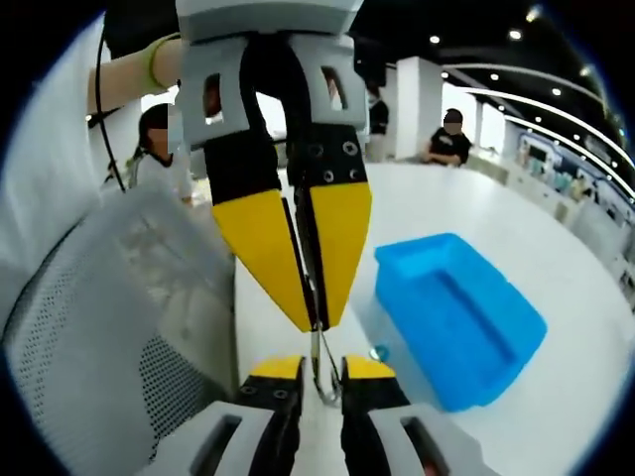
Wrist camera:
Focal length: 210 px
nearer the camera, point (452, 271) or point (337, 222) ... point (337, 222)
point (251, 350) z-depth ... 16.9 cm
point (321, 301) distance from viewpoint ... 7.3 cm
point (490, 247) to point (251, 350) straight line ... 40.6 cm
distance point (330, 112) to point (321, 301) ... 7.0 cm
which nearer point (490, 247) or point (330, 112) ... point (330, 112)
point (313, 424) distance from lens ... 11.6 cm
